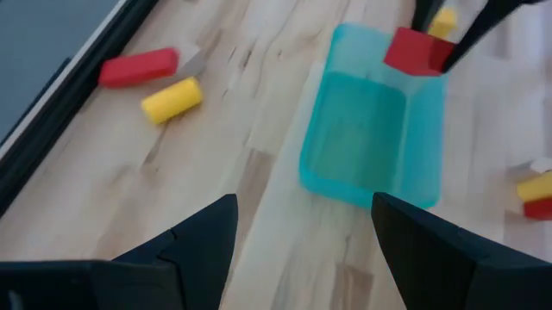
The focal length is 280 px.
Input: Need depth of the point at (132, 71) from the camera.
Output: Approximately 30.4 cm.
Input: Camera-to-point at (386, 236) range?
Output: The camera is 9.4 cm from the point at (386, 236).
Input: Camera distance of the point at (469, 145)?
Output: I'd estimate 34.2 cm.
